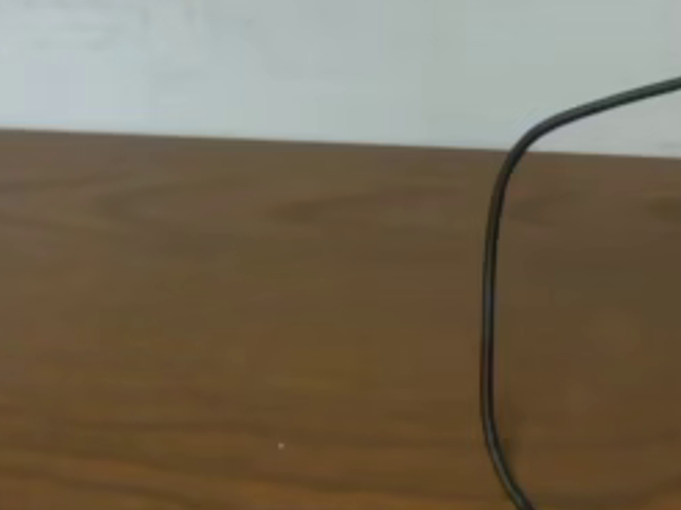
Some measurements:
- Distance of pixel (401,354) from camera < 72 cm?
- Yes
